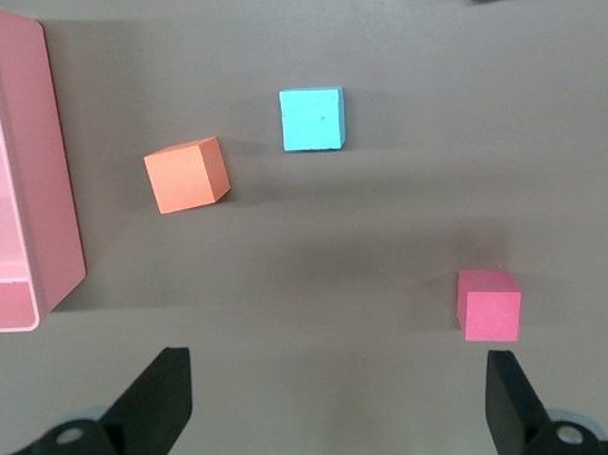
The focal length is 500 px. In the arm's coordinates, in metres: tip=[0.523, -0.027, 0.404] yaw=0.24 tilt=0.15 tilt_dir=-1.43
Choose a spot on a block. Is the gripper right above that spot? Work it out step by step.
Block: pixel (189, 173)
Where the gripper would land: (368, 142)
Gap right in the picture ≈ -0.183 m
Gap up in the picture ≈ -0.018 m
Picture right, in the arm's axes = (cos(yaw), sin(yaw)) = (cos(0.24), sin(0.24)) = (0.971, 0.238)
Picture up, in the arm's axes = (-sin(yaw), cos(yaw)) = (-0.238, 0.971)
Move = gap right × picture right + gap up × picture up = -0.183 × (0.971, 0.238) + (-0.018) × (-0.238, 0.971) = (-0.173, -0.061) m
Target = tip + move = (0.523, -0.027) + (-0.173, -0.061) = (0.350, -0.088) m
Distance to move = √((-0.173)² + (-0.061)²) = 0.183 m
Lined up (within 0.02 m)? 0.183 ≥ 0.02, so no
